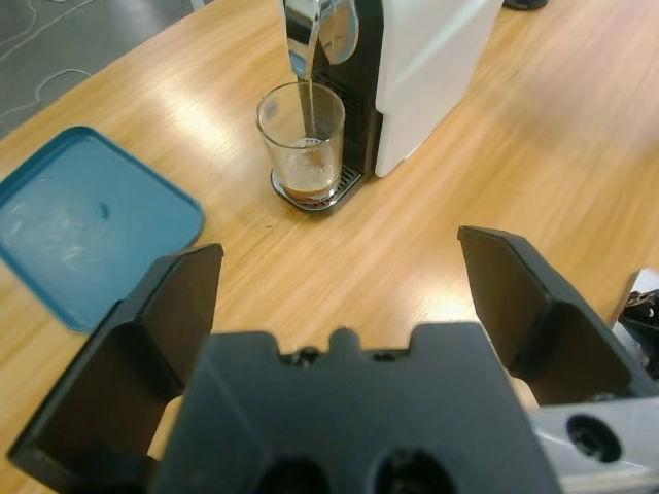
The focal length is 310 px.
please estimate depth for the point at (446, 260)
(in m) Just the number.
0.319
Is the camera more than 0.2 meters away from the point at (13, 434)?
yes
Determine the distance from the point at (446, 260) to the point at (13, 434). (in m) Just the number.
0.437
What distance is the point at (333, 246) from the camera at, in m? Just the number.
0.326
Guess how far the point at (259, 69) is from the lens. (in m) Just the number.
0.423
